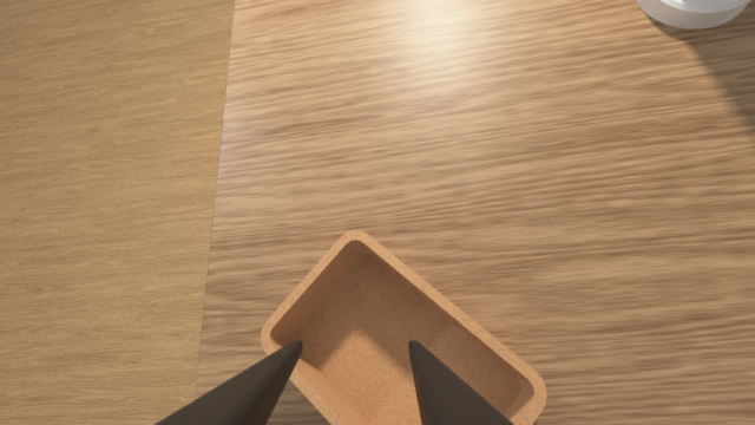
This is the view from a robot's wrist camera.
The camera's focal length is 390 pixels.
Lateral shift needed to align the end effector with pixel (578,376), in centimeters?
About 14 cm to the right, I think.
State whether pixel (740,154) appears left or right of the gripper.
The answer is right.
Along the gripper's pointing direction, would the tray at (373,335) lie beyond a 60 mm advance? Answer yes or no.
yes
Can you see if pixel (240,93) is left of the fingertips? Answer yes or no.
yes
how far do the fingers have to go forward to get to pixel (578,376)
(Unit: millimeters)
111 mm.
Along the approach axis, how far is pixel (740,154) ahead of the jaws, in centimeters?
14 cm ahead.
